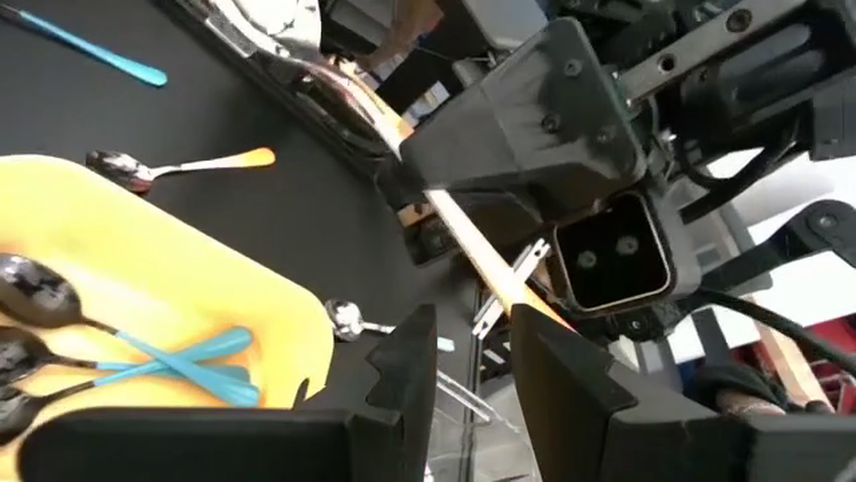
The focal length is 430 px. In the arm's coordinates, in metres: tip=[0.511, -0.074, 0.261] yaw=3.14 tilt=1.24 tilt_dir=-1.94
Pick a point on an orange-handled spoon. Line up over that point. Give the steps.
Orange-handled spoon: pixel (189, 165)
Spot straight below the gripper: below the picture
Offset right in the picture ≈ -0.057 m
Offset up in the picture ≈ 0.237 m
Picture right, in the arm's axes = (cos(yaw), sin(yaw)) = (cos(3.14), sin(3.14)) = (-1.000, 0.002)
Picture up, in the arm's axes = (-sin(yaw), cos(yaw)) = (-0.002, -1.000)
Move = offset right · picture right + offset up · picture up = -0.057 · (-1.000, 0.002) + 0.237 · (-0.002, -1.000) = (0.057, -0.237) m
Goal = tip + move = (0.511, -0.074) + (0.057, -0.237) = (0.568, -0.311) m
Length of the move = √(0.057² + (-0.237)²) = 0.244 m
Lined up before the move (within 0.02 m)? 0.244 ≥ 0.02, so no
